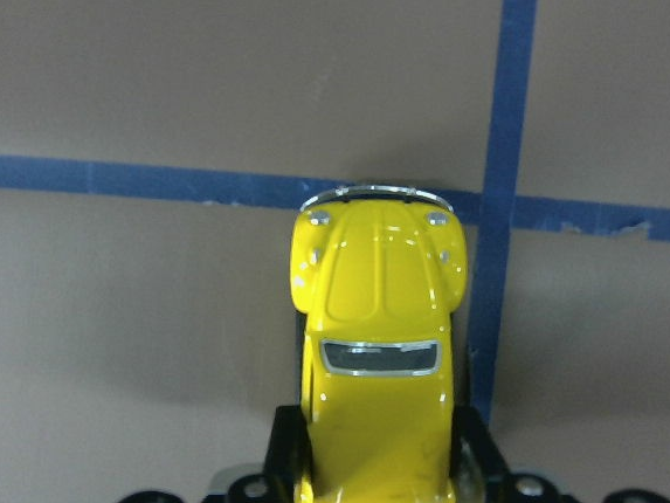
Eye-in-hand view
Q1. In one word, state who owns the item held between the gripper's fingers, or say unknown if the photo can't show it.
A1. Unknown

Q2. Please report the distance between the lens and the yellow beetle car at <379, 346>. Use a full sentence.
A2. The estimated depth of the yellow beetle car at <379, 346> from the camera is 130 mm.

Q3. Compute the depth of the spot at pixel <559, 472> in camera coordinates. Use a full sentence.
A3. Looking through the camera, the spot at pixel <559, 472> is about 175 mm away.

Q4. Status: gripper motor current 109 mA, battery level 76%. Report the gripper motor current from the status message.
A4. The gripper motor current is 109 mA.

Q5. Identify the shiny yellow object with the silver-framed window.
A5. It is a toy car.

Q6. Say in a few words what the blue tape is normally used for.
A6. Masking or marking surfaces

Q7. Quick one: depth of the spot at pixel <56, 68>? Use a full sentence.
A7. Along the camera's viewing axis, the spot at pixel <56, 68> is 157 mm out.

